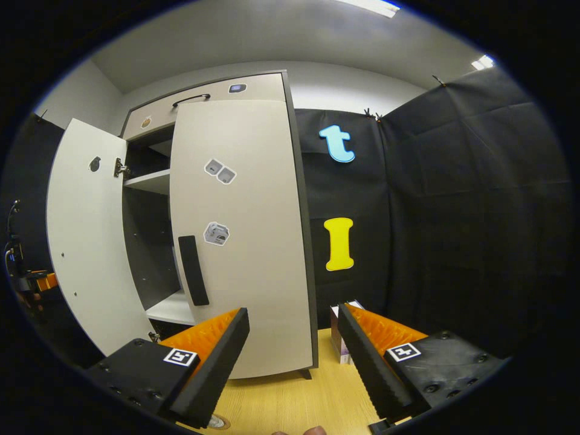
Input: Which lies at the greater depth: the doors located at 243,241 or point 383,348?
Output: The doors located at 243,241
Input: I want to know how far point 364,200 is from the camera.
Output: Roughly 106.9cm
Input: Could you figure out which of point 309,133 and point 211,170 is farther away?
Output: Point 309,133
Input: Between point 383,348 and point 364,200, how far is it?
Output: Roughly 108.6cm
